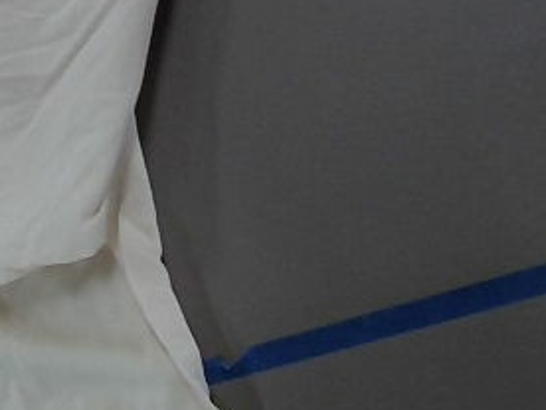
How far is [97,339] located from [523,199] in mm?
170

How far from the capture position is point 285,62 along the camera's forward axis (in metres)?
0.357

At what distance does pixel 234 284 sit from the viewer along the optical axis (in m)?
0.359

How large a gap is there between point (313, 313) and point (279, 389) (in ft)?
0.101

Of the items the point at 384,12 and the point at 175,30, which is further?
the point at 175,30

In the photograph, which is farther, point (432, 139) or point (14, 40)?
point (14, 40)

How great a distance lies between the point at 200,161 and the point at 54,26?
86 mm

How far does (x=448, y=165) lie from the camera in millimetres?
340

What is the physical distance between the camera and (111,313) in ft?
1.207

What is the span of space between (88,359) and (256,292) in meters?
0.072

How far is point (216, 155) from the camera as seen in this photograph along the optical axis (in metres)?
0.363

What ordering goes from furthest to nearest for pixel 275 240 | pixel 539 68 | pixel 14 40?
pixel 14 40
pixel 275 240
pixel 539 68

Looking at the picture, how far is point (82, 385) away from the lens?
0.365 metres

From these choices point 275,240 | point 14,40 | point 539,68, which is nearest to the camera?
point 539,68

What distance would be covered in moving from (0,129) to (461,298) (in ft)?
0.653

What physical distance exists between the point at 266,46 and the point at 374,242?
0.087 metres

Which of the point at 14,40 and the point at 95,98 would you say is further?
the point at 14,40

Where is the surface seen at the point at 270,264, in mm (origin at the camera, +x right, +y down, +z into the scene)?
(-1, 22, 356)

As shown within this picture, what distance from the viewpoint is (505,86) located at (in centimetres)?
33.5

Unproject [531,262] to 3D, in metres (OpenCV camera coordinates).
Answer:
(0.089, 0.019, 0.332)

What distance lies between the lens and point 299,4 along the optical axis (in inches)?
14.02

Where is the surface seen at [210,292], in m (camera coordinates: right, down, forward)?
(-0.025, 0.034, 0.362)

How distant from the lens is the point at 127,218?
362 mm
